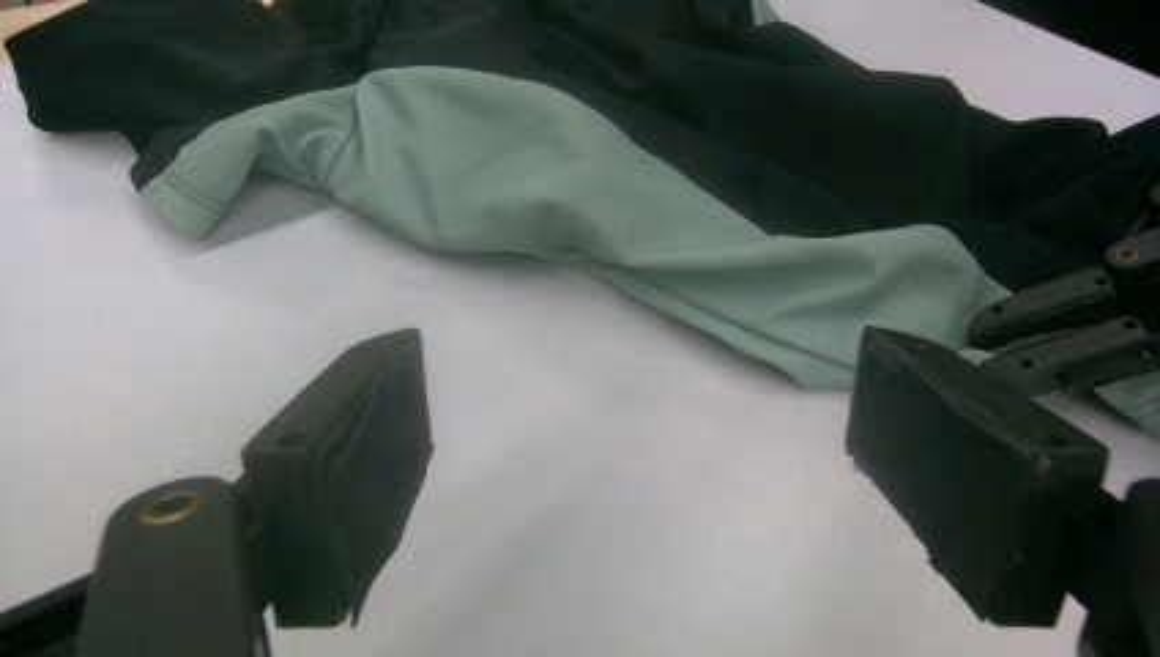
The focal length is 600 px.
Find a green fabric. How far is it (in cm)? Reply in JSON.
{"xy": [548, 176], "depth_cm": 19.2}
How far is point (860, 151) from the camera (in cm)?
22.2
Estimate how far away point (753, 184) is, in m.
0.216
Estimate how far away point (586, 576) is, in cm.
15.0
